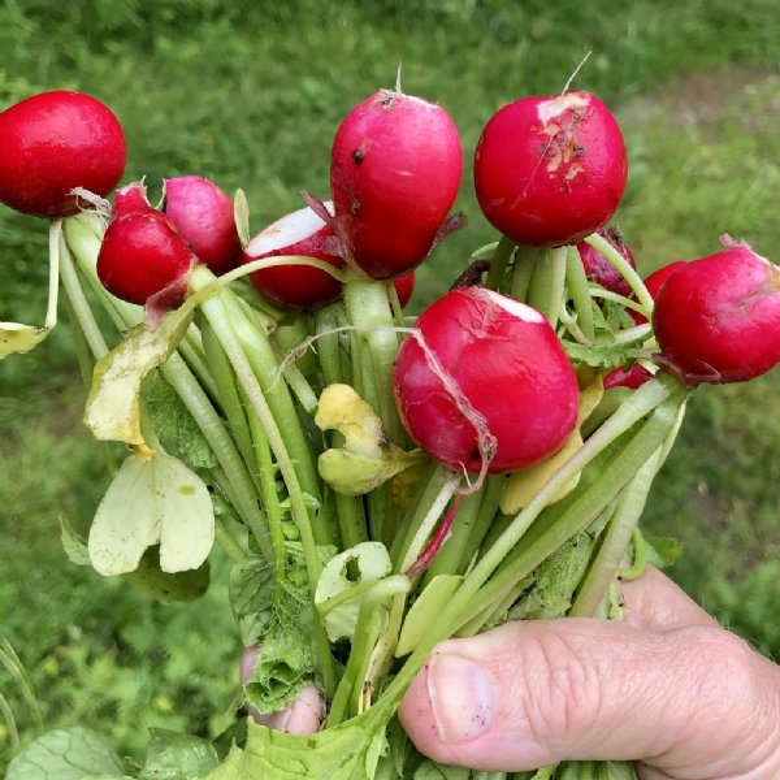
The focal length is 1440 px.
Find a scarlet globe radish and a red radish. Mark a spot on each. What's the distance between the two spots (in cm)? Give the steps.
Scarlet globe radish: at (485, 382), depth ≈ 27.3 cm
Red radish: at (393, 181), depth ≈ 27.3 cm
Difference in the image plane ≈ 4.2 cm
Depth difference = 27.3 - 27.3 = 0.0 cm
Straight-line distance = √(difference in the image plane² + depth difference²) = √(4.2² + 0.0²) = 4.2 cm
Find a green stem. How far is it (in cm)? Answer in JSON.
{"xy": [528, 516], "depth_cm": 28.9}
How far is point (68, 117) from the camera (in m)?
0.299
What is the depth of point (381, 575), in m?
0.290
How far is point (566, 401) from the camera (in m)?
0.276
